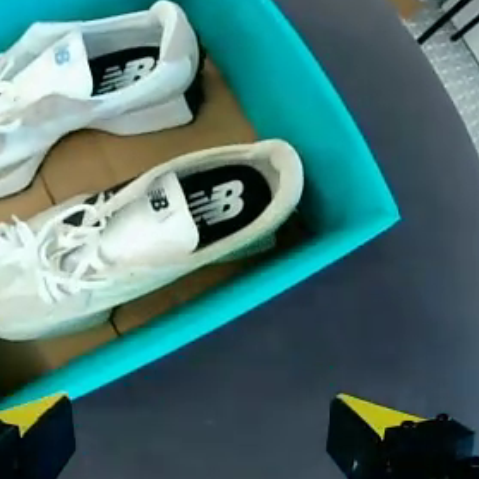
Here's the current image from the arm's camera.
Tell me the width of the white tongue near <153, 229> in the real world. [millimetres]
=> About 59 millimetres.
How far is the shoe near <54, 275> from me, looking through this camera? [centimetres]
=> I'd say 22.9 centimetres.
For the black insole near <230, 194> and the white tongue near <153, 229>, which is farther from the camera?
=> the black insole
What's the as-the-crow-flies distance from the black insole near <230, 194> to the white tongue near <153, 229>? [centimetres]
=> The distance is about 9.4 centimetres.
